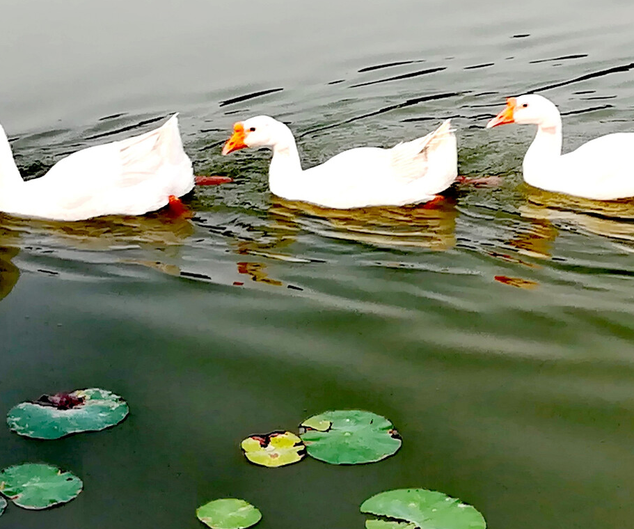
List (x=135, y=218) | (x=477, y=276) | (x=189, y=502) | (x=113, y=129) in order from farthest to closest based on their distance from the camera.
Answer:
(x=113, y=129)
(x=135, y=218)
(x=477, y=276)
(x=189, y=502)

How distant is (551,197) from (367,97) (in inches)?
105

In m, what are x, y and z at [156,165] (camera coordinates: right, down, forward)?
(-1.25, -0.78, 8.51)

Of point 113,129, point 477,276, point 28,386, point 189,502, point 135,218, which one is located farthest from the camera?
point 113,129

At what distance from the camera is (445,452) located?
204 inches

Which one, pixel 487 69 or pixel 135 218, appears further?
pixel 487 69

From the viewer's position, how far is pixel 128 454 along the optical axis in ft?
17.3

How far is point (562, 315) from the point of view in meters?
6.46

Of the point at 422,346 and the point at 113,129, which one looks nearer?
the point at 422,346

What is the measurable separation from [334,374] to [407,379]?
40 centimetres

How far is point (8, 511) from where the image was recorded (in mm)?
4832

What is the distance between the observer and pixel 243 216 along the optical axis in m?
8.42

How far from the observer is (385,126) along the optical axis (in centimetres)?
1005

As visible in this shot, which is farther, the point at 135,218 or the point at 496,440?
the point at 135,218

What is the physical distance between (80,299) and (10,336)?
59 cm

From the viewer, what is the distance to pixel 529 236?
306 inches

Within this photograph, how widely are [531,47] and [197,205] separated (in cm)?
478

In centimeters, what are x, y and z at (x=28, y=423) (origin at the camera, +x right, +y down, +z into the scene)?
(-144, 79, 543)

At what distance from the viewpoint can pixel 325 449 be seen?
203 inches

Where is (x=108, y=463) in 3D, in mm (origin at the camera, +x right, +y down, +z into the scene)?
(-997, 949, 5203)

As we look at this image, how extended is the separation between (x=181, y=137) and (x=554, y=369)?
17.0 ft

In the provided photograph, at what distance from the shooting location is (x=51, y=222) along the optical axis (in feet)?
27.4

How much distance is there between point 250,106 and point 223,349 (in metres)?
4.75
